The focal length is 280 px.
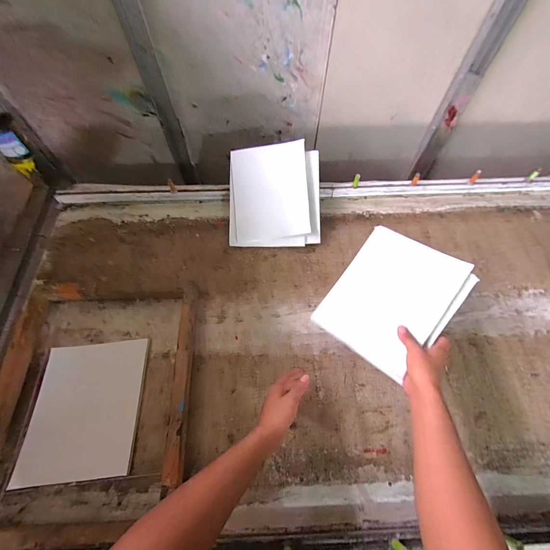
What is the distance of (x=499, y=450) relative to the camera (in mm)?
575

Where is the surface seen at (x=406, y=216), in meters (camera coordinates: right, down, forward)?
(0.395, -0.176, 0.852)

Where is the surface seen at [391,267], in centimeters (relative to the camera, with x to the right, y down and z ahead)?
(25.7, -1.6, 62.3)

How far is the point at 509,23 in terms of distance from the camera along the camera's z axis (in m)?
0.79

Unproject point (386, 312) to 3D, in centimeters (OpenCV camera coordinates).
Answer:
(23.4, 7.9, 59.7)

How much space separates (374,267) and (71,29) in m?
1.09

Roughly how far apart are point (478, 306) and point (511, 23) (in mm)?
789

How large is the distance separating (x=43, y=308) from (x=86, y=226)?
10.03 inches

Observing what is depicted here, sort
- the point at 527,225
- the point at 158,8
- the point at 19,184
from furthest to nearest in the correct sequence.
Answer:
the point at 19,184, the point at 527,225, the point at 158,8

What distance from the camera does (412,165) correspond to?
4.012ft

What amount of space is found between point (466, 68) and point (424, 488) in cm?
114.5

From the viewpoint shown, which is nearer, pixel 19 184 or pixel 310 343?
pixel 310 343

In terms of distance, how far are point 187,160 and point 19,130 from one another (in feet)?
1.79

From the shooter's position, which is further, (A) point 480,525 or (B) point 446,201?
(B) point 446,201

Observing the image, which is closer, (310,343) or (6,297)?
(310,343)

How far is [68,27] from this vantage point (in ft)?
2.70

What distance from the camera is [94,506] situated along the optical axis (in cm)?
53.6

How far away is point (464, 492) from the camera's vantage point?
14.62 inches

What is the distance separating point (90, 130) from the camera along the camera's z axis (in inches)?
42.08

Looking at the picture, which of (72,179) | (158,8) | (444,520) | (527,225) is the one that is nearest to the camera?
(444,520)

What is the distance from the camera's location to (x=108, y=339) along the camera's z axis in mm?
679

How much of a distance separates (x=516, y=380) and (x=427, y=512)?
0.43 meters

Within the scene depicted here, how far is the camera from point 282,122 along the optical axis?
1065 millimetres
